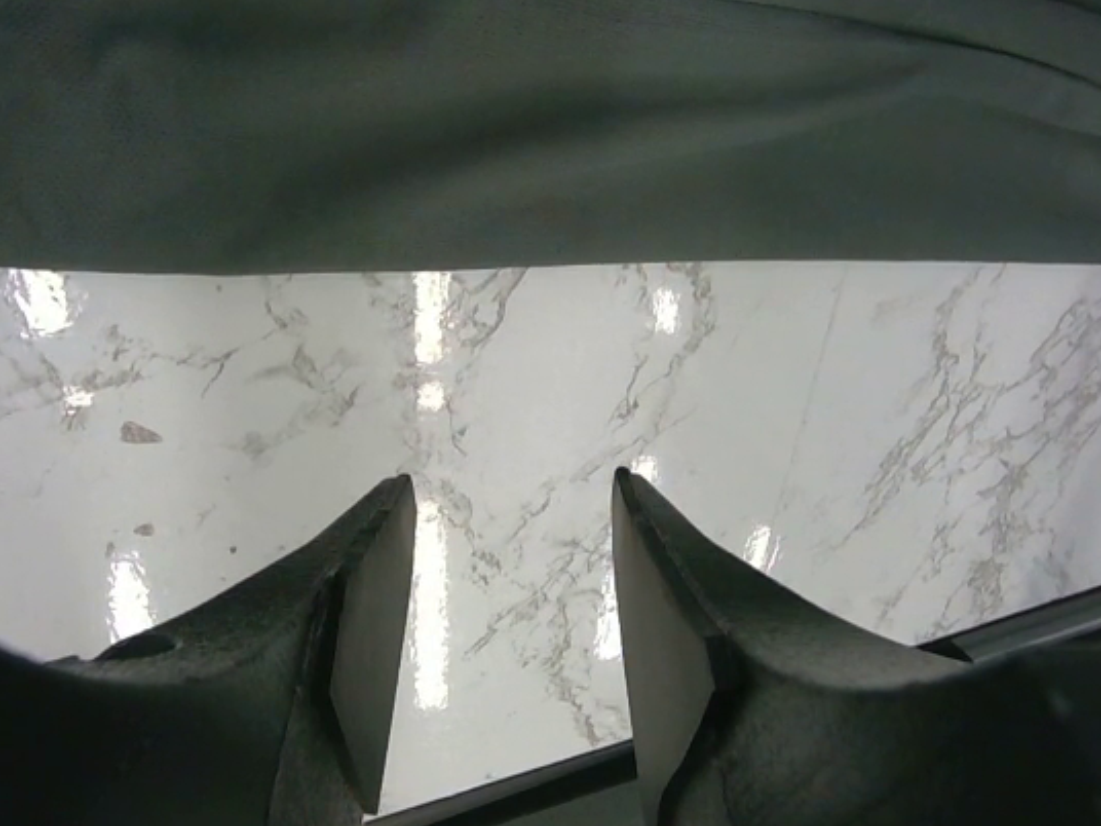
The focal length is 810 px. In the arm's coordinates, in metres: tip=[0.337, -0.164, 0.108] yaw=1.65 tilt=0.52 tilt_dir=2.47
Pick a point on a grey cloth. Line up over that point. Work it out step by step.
Grey cloth: at (132, 81)
Spot straight below the gripper: (386, 301)
Offset right in the image ≈ -0.054 m
Offset up in the image ≈ 0.063 m
Image right, in the arm's axes = (cos(yaw), sin(yaw)) = (cos(1.65), sin(1.65)) = (-0.079, 0.997)
Image up, in the arm's axes = (-sin(yaw), cos(yaw)) = (-0.997, -0.079)
Move = offset right × image right + offset up × image up = -0.054 × (-0.079, 0.997) + 0.063 × (-0.997, -0.079) = (-0.059, -0.059) m
Target = tip + move = (0.337, -0.164) + (-0.059, -0.059) = (0.278, -0.223) m
Length of the move = √((-0.059)² + (-0.059)²) = 0.083 m
Lined up before the move (within 0.02 m)? 0.083 ≥ 0.02, so no
